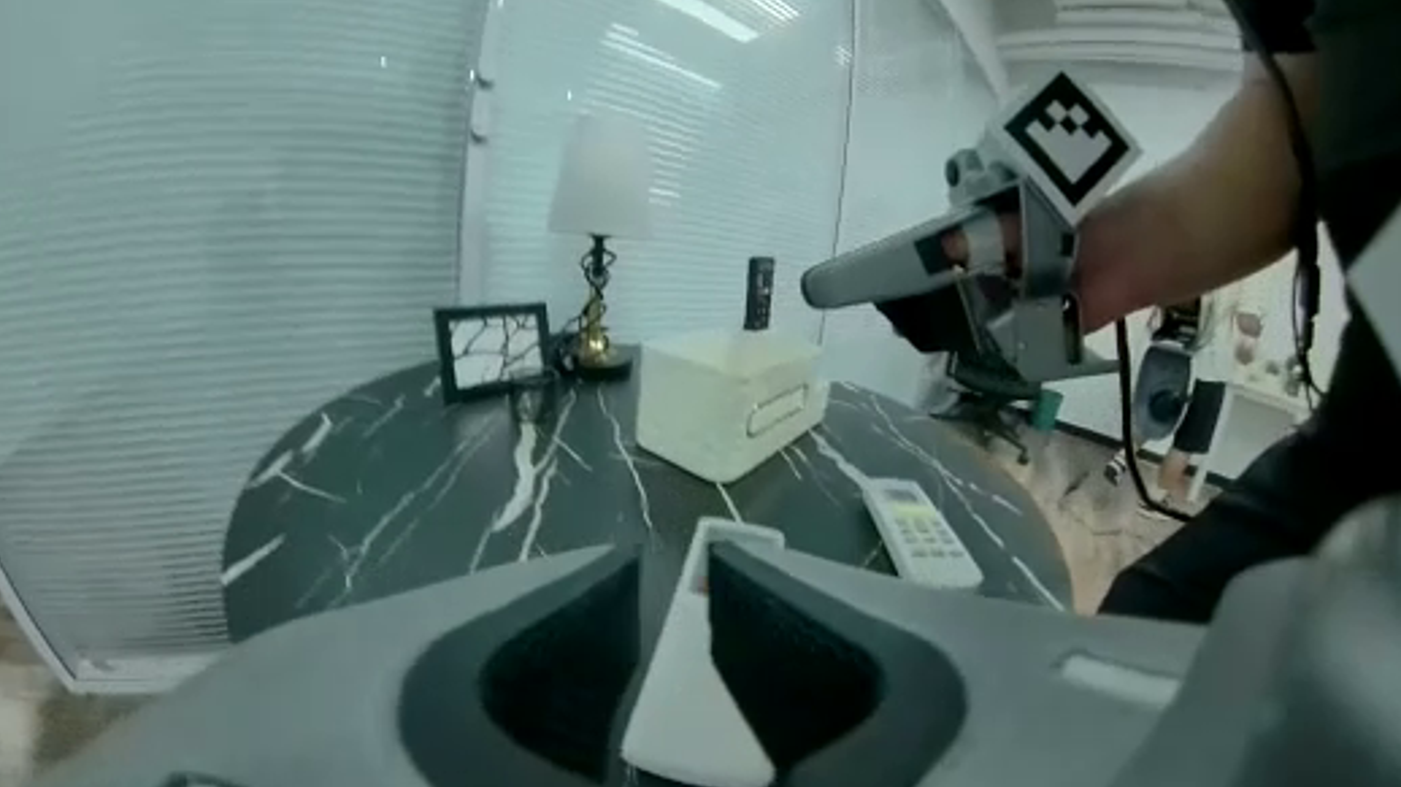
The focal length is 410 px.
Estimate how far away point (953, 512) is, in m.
0.312
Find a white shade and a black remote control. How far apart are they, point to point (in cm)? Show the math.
White shade: pixel (607, 166), depth ≈ 51.6 cm
Black remote control: pixel (755, 315), depth ≈ 50.2 cm
Difference in the image plane ≈ 28.0 cm
Depth difference = 51.6 − 50.2 = 1.4 cm
Total distance = √(difference in the image plane² + depth difference²) = √(28.0² + 1.4²) = 28.0 cm
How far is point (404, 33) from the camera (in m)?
0.473
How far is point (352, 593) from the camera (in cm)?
17.1
